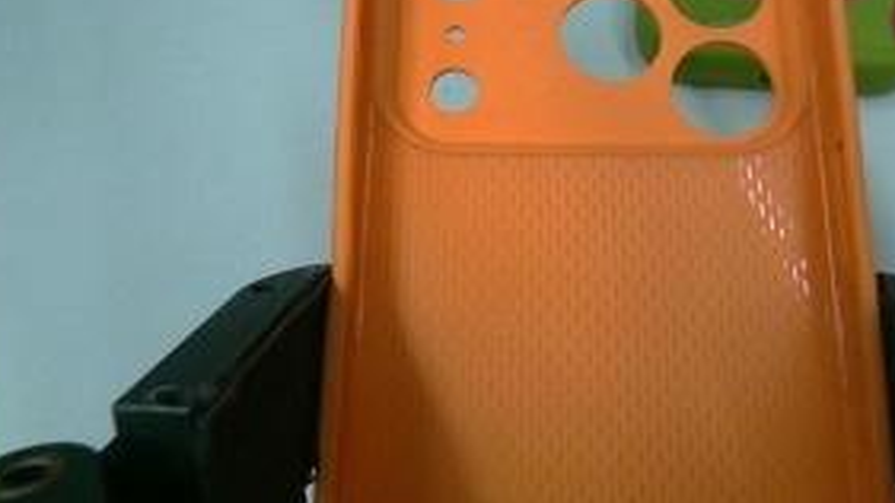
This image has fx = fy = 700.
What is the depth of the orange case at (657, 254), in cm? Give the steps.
Real span: about 6.5 cm
Edge pixels: (336, 254), (867, 254)
Apparent span = 867 - 336 = 531 px
Distance from the camera = focal length * real span / apparent span = 700 * 6.5 / 531 = 8.6 cm
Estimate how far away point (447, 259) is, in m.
0.090
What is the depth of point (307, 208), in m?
0.171
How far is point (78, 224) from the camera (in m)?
0.171
